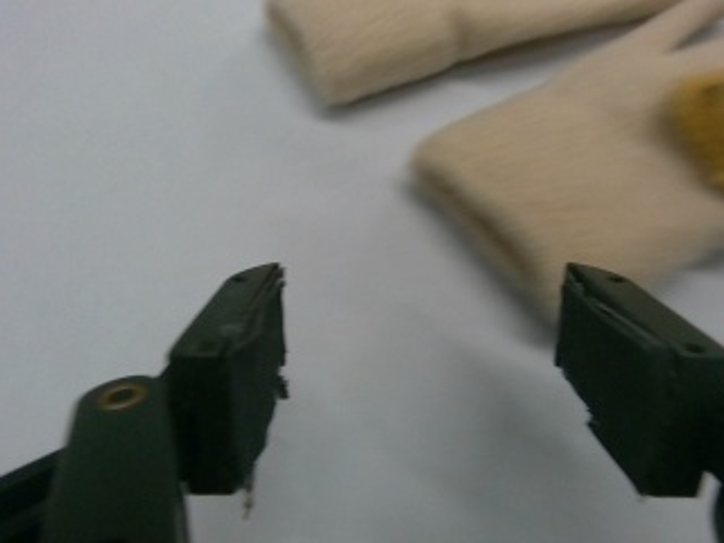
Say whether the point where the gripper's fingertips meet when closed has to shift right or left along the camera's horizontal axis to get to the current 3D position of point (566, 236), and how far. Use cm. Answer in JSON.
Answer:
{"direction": "right", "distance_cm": 3.9}

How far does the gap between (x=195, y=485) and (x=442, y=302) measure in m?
0.09

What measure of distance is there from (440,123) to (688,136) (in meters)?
0.08

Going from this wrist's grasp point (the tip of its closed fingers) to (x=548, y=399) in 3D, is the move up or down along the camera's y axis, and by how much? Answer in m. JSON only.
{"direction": "down", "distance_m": 0.027}

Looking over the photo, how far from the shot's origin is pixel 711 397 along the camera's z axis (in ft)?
0.21

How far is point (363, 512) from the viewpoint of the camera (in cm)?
11.5

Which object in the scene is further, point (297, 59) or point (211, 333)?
point (297, 59)

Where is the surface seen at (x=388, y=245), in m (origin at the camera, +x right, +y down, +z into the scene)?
(0.008, -0.008, 0.151)

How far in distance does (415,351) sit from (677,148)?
0.317 ft

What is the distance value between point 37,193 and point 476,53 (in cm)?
16.1

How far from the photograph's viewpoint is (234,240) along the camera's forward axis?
0.15 metres

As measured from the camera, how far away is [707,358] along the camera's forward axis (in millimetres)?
63

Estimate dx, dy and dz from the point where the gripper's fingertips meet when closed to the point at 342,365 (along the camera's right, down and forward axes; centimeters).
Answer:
(-1.8, 1.9, 2.1)

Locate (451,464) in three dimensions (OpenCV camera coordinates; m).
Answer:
(0.022, 0.047, 0.119)

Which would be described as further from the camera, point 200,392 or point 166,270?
point 166,270

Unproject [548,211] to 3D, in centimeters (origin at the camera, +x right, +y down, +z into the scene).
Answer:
(4.8, -1.5, 12.5)

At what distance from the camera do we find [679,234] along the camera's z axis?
12.3 centimetres

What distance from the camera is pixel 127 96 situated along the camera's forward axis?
0.624ft

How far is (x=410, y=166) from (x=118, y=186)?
9.8cm

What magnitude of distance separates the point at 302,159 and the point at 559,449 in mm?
119

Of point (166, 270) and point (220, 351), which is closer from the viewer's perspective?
point (220, 351)

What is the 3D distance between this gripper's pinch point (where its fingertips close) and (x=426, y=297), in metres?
0.03

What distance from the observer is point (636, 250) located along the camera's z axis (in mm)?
121

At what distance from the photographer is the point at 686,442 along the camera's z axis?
0.07m

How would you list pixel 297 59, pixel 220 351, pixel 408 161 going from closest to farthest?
pixel 220 351
pixel 408 161
pixel 297 59

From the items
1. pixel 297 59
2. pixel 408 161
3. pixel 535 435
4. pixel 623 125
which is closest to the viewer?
pixel 535 435

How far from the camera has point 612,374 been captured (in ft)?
0.25
